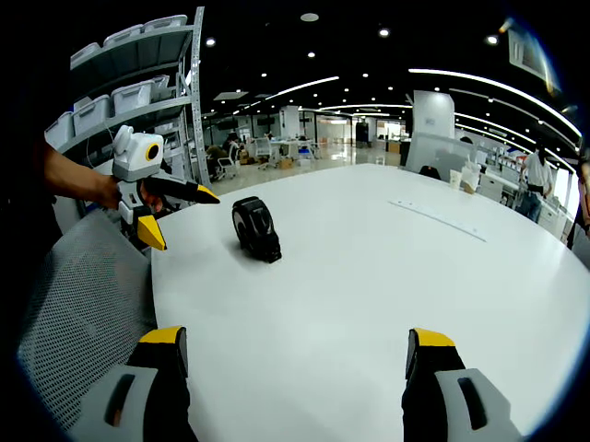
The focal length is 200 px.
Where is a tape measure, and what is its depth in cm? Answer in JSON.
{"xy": [255, 227], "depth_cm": 28.4}
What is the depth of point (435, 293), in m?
0.199
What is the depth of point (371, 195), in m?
0.538
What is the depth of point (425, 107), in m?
3.195
